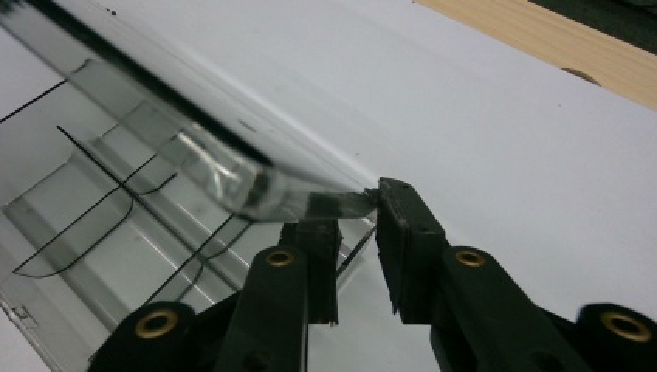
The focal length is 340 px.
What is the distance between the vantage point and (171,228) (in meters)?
0.191

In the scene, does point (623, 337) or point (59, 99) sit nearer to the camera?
point (623, 337)

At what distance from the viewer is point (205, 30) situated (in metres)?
0.267

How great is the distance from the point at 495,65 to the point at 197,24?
23.5 cm

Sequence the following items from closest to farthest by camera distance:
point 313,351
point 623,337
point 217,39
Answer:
point 623,337
point 313,351
point 217,39

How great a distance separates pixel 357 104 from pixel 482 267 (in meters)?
0.180

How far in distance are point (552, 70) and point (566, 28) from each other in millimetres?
91

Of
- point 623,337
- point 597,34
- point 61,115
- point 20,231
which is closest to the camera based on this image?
point 623,337

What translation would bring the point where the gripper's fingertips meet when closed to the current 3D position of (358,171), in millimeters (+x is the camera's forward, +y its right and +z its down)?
(98, 11, -18)

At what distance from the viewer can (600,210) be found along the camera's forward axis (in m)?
0.200

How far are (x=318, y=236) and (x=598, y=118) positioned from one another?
248 millimetres

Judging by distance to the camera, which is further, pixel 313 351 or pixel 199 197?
pixel 199 197

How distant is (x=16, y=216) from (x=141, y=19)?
176 millimetres

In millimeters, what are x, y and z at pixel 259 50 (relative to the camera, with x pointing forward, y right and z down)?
(256, -52, -104)

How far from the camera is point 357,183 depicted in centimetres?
20.6

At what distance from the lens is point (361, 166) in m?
0.212

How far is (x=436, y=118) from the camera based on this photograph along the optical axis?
229 mm

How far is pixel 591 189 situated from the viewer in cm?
20.6

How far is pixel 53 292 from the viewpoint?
17.6 centimetres

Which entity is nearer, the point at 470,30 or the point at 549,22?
the point at 470,30

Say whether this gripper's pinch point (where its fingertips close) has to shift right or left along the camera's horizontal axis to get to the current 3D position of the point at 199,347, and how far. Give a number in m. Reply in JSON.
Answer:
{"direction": "left", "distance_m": 0.032}

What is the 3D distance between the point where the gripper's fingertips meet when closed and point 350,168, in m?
0.101

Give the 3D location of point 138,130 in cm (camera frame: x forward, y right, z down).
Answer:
(22.1, -12.5, -3.7)

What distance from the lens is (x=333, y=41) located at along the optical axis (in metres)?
0.261

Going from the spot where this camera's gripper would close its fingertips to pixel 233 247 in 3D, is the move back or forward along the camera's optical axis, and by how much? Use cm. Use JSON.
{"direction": "forward", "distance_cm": 7.4}

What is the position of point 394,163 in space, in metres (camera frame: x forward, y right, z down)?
(0.213, 0.043, -0.015)

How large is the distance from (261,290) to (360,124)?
0.178 m
